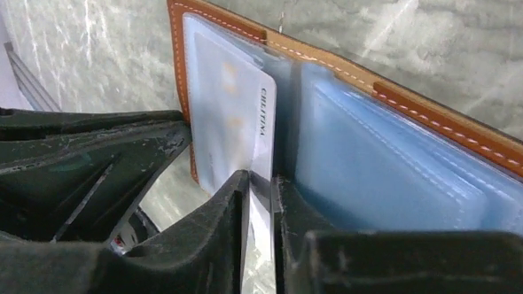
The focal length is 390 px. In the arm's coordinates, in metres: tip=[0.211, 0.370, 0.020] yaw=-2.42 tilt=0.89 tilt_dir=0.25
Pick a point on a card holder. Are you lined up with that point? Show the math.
Card holder: pixel (489, 182)
Where the gripper would land, going straight down: (282, 170)
Offset right in the image ≈ 0.075 m
Offset up in the image ≈ 0.040 m (measured parallel to the ground, though from here the point appears below the landing spot)
Image right, in the arm's axes = (cos(yaw), sin(yaw)) = (cos(-2.42), sin(-2.42)) = (-0.751, -0.661)
Image up, in the arm's axes = (-sin(yaw), cos(yaw)) = (0.661, -0.751)
Move = offset right × image right + offset up × image up = 0.075 × (-0.751, -0.661) + 0.040 × (0.661, -0.751) = (-0.030, -0.080) m
Goal = tip + move = (0.211, 0.370) + (-0.030, -0.080) = (0.181, 0.290) m
Distance to move = √((-0.030)² + (-0.080)²) = 0.085 m
Lined up (within 0.02 m)? 0.085 ≥ 0.02, so no
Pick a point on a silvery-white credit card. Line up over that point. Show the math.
Silvery-white credit card: pixel (231, 88)
Where the gripper would land, going straight down: (282, 170)
Offset right in the image ≈ -0.014 m
Offset up in the image ≈ 0.035 m
Image right, in the arm's axes = (cos(yaw), sin(yaw)) = (cos(-2.42), sin(-2.42)) = (-0.751, -0.661)
Image up, in the arm's axes = (-sin(yaw), cos(yaw)) = (0.661, -0.751)
Move = offset right × image right + offset up × image up = -0.014 × (-0.751, -0.661) + 0.035 × (0.661, -0.751) = (0.034, -0.017) m
Goal = tip + move = (0.211, 0.370) + (0.034, -0.017) = (0.245, 0.353) m
Distance to move = √(0.034² + (-0.017)²) = 0.038 m
Already lined up (within 0.02 m)? 0.038 ≥ 0.02, so no
